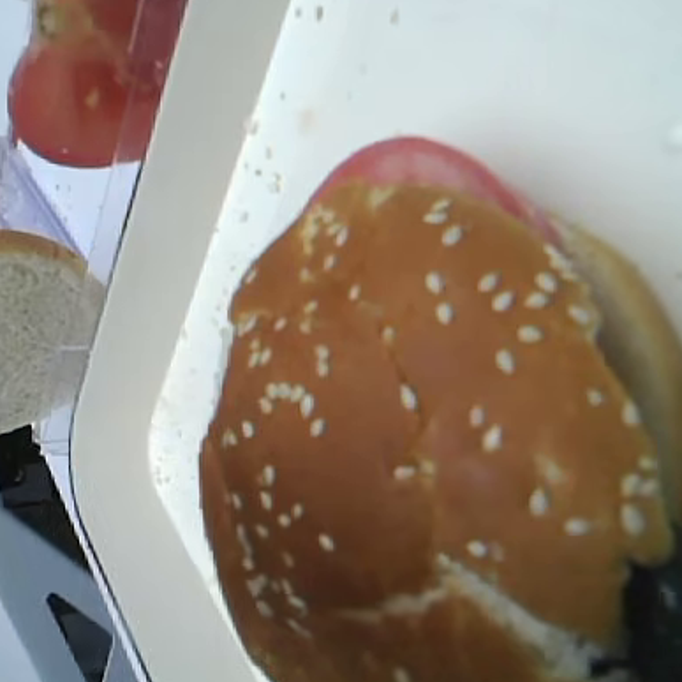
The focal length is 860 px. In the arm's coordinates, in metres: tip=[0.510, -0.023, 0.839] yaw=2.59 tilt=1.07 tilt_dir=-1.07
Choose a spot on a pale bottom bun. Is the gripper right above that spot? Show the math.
Pale bottom bun: at (640, 342)
Where the gripper would land: (560, 515)
Offset right in the image ≈ 0.022 m
Offset up in the image ≈ 0.030 m
Image right, in the arm's axes = (cos(yaw), sin(yaw)) = (cos(2.59), sin(2.59)) = (-0.852, 0.524)
Image up, in the arm's axes = (-sin(yaw), cos(yaw)) = (-0.524, -0.852)
Move = offset right × image right + offset up × image up = 0.022 × (-0.852, 0.524) + 0.030 × (-0.524, -0.852) = (-0.034, -0.014) m
New position = tip + move = (0.510, -0.023) + (-0.034, -0.014) = (0.476, -0.037) m
Distance to move = √((-0.034)² + (-0.014)²) = 0.037 m
Lined up (within 0.02 m)? 0.037 ≥ 0.02, so no
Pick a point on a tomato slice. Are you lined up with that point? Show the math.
Tomato slice: at (409, 161)
Where the gripper would land: (560, 515)
Offset right in the image ≈ -0.009 m
Offset up in the image ≈ 0.061 m
Image right, in the arm's axes = (cos(yaw), sin(yaw)) = (cos(2.59), sin(2.59)) = (-0.852, 0.524)
Image up, in the arm's axes = (-sin(yaw), cos(yaw)) = (-0.524, -0.852)
Move = offset right × image right + offset up × image up = -0.009 × (-0.852, 0.524) + 0.061 × (-0.524, -0.852) = (-0.024, -0.057) m
New position = tip + move = (0.510, -0.023) + (-0.024, -0.057) = (0.486, -0.080) m
Distance to move = √((-0.024)² + (-0.057)²) = 0.062 m
Lined up (within 0.02 m)? 0.062 ≥ 0.02, so no
